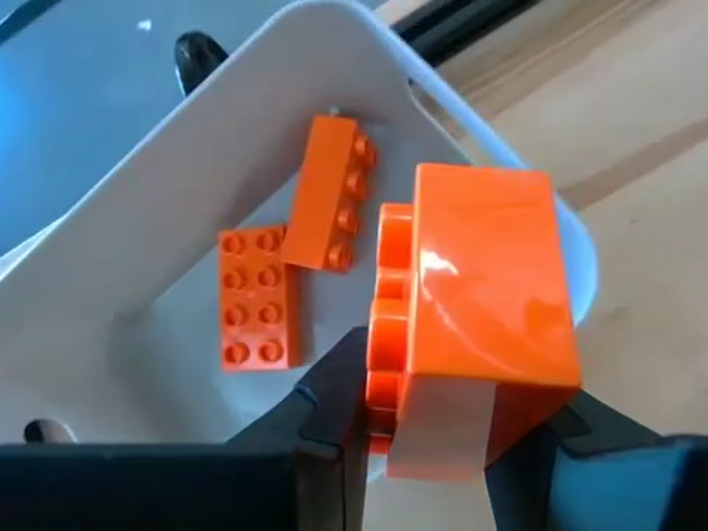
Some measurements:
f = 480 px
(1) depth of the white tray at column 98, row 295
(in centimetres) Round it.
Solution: I'd say 22 centimetres.
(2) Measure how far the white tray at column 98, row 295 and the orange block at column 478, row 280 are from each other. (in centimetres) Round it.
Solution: Close to 20 centimetres.
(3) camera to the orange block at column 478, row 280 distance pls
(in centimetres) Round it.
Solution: 7 centimetres or so.
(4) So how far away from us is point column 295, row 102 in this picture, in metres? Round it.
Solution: Roughly 0.20 metres.
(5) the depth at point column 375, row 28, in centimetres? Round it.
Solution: Around 16 centimetres.
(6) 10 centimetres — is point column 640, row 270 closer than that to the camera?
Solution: nope
